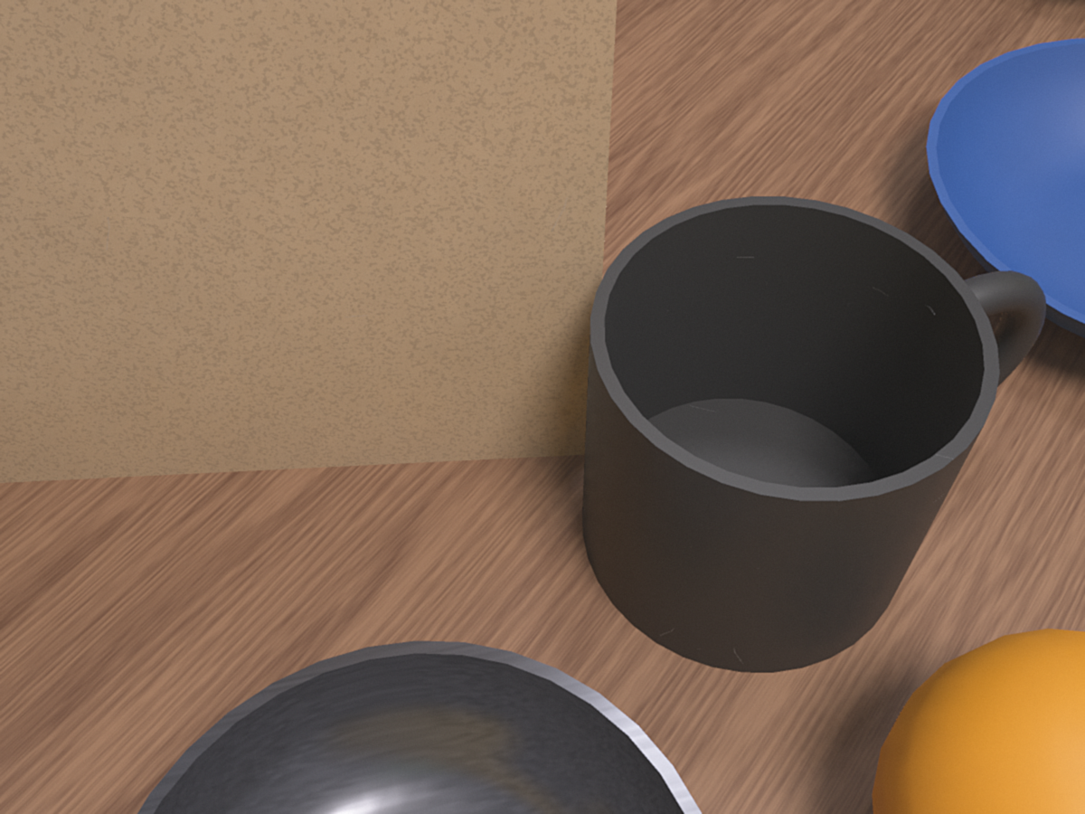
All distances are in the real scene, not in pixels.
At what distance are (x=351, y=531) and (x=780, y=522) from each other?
0.417 feet

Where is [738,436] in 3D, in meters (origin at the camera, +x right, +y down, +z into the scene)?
(0.055, 0.008, 0.305)

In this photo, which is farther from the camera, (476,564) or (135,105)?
(476,564)

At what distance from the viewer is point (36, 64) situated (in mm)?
198

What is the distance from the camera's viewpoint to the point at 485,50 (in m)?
0.201

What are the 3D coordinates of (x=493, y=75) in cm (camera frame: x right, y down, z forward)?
(-0.9, -6.3, 20.6)

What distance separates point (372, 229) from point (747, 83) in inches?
8.91

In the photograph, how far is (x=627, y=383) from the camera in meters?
0.283

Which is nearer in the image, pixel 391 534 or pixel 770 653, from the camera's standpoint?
pixel 770 653

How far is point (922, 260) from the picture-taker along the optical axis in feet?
0.803

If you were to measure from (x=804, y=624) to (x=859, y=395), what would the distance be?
0.071m

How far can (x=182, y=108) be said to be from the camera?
208 millimetres

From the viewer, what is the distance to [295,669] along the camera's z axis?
267 mm

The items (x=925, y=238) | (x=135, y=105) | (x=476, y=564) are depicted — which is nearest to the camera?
(x=135, y=105)

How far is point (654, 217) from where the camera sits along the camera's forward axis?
366mm

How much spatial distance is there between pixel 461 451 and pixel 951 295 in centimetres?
13.4

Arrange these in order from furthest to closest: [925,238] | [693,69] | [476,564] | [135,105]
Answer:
[693,69], [925,238], [476,564], [135,105]

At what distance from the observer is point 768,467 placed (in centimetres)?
29.8

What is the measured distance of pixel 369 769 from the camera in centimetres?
24.3

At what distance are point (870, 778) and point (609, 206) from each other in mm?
202

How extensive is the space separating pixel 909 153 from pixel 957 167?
0.035m

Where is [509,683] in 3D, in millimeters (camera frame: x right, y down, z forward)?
(-7, 61, 238)
